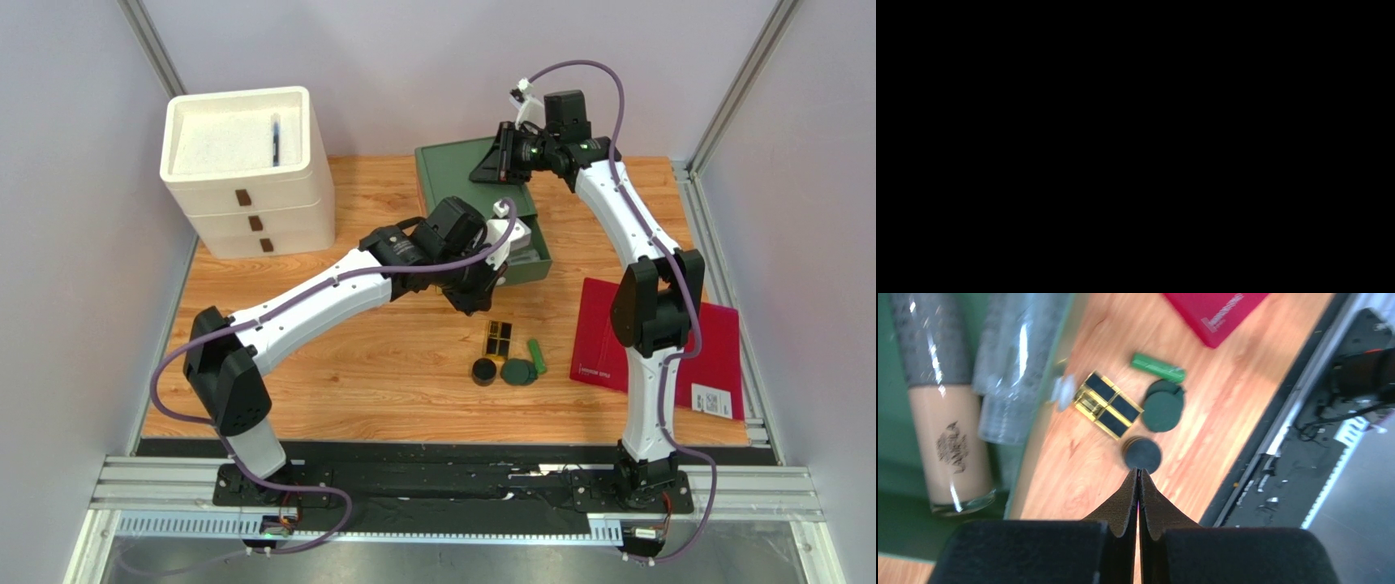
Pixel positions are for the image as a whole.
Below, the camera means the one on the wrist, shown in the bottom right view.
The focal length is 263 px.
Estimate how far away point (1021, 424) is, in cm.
14.6
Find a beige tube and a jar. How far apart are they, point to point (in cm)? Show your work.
Beige tube: pixel (947, 426), depth ≈ 14.2 cm
Jar: pixel (1142, 455), depth ≈ 31.0 cm
Gap across the image ≈ 11.0 cm
Depth gap = 31.0 - 14.2 = 16.8 cm
Distance = √(gap across the image² + depth gap²) = √(11.0² + 16.8²) = 20.1 cm
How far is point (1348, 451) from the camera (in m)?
0.401
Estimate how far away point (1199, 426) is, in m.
0.353
